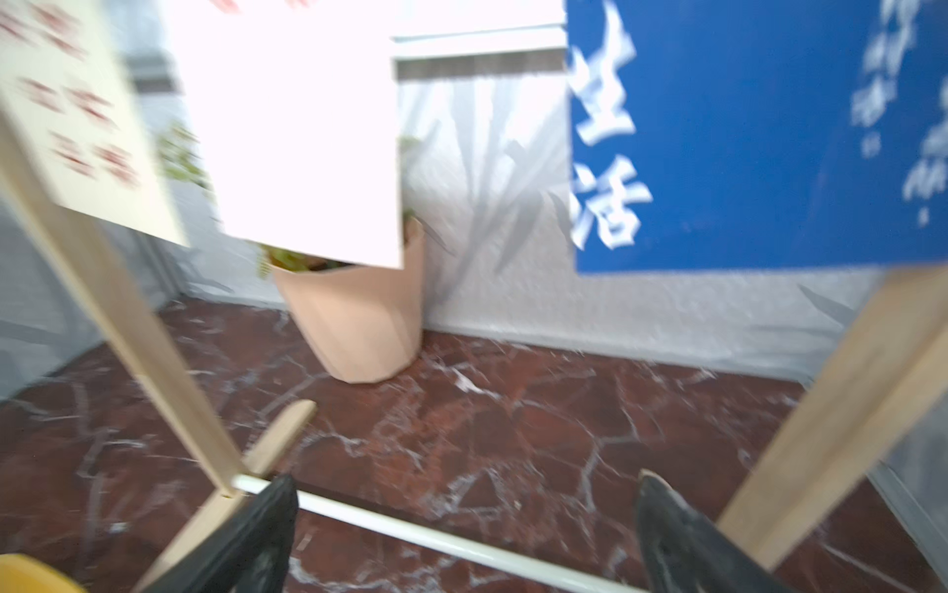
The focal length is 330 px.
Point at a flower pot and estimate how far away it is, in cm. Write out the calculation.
Pixel: (353, 305)
Opposite edges: (302, 333), (422, 290)
Apparent span = sqrt((422 - 302)**2 + (333 - 290)**2) = 127 px
Actual span ~ 16.2 cm
Distance = focal length * actual span / apparent span = 330 * 16.2 / 127 = 42.1 cm
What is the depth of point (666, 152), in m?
0.105
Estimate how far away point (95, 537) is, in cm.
33.6
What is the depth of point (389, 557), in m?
0.309
